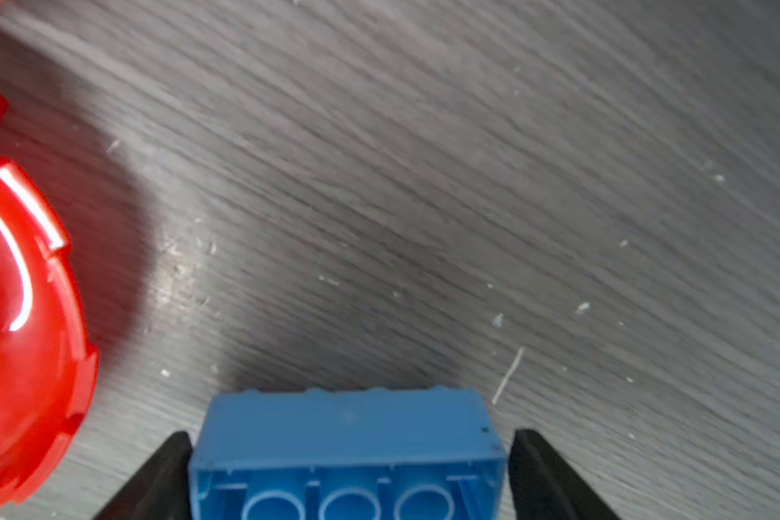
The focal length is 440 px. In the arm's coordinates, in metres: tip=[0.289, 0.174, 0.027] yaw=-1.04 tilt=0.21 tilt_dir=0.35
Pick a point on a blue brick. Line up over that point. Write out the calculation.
Blue brick: at (347, 484)
Where the gripper would land: (354, 452)
Gap right in the picture ≈ -0.002 m
Gap up in the picture ≈ 0.005 m (measured parallel to the ground, though from here the point appears below the landing spot)
Picture right, in the arm's axes = (cos(yaw), sin(yaw)) = (cos(-1.04), sin(-1.04)) = (0.506, -0.862)
Picture up, in the arm's axes = (-sin(yaw), cos(yaw)) = (0.862, 0.506)
Move = gap right · picture right + gap up · picture up = -0.002 · (0.506, -0.862) + 0.005 · (0.862, 0.506) = (0.003, 0.004) m
New position = tip + move = (0.289, 0.174) + (0.003, 0.004) = (0.292, 0.178) m
Length of the move = √(0.003² + 0.004²) = 0.005 m
Lined up before the move (within 0.02 m)? 0.005 < 0.02, so yes
